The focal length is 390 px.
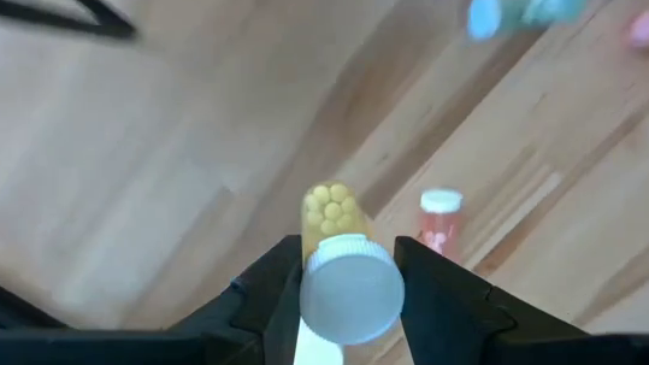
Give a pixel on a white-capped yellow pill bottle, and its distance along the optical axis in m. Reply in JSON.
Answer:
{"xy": [341, 263], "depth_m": 0.087}

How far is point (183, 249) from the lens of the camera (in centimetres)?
29.0

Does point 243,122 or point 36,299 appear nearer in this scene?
point 243,122

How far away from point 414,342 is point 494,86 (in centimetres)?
22.5

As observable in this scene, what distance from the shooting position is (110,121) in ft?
0.862

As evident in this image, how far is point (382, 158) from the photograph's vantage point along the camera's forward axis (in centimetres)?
27.6

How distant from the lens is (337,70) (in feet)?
0.850

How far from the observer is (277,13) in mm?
248

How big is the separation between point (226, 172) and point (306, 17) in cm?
11.7

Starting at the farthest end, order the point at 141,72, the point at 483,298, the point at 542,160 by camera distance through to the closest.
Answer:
the point at 542,160
the point at 141,72
the point at 483,298

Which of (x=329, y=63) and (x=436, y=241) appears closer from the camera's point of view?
(x=329, y=63)

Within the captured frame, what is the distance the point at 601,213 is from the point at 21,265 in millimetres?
440

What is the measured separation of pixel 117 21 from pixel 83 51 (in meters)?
0.031

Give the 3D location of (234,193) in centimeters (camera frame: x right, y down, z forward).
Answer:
(-6.5, 0.8, 28.0)

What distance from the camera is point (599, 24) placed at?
0.257 meters

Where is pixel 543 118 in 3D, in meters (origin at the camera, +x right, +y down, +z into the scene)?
(0.152, -0.044, 0.272)

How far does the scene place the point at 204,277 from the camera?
0.973 ft

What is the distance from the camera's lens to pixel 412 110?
26.7 centimetres
